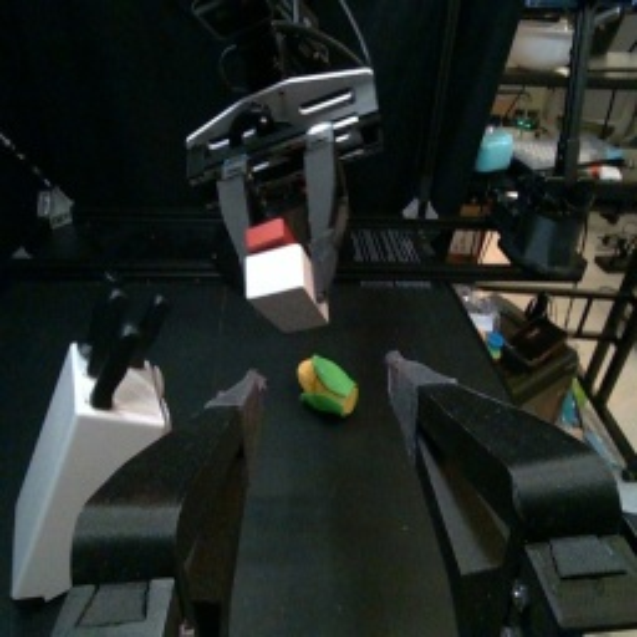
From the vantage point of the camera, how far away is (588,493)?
72mm

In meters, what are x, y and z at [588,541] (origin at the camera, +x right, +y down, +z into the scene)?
(0.050, 0.031, 0.072)

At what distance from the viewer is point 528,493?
72 mm

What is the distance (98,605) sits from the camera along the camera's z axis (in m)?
0.067

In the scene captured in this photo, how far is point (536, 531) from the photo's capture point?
72 millimetres

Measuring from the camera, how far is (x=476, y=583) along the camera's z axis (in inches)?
3.92

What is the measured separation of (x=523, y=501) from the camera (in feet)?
0.235

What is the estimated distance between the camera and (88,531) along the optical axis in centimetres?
6.9

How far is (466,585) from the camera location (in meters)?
0.100

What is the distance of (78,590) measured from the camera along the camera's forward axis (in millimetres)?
68
